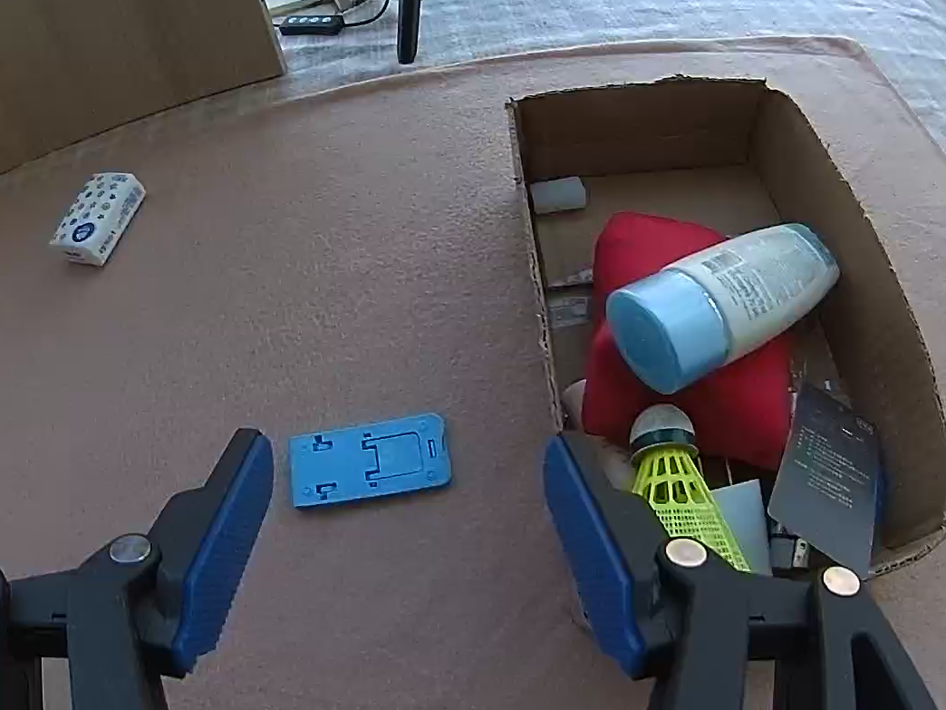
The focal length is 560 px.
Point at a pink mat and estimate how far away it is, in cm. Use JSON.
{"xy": [312, 230], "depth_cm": 34.2}
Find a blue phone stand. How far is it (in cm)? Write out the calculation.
Location: (371, 469)
Edge pixels: (288, 475), (447, 448)
Span in the image = sqrt((447 - 288)^2 + (475 - 448)^2) = 161 px
Actual span ≈ 7.6 cm
Distance from the camera = focal length * actual span / span in the image = 560 * 7.6 / 161 = 26.4 cm
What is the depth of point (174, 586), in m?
0.066
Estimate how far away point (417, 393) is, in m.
0.270
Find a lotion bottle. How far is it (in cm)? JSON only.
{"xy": [719, 302], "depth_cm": 17.5}
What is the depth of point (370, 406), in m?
0.271
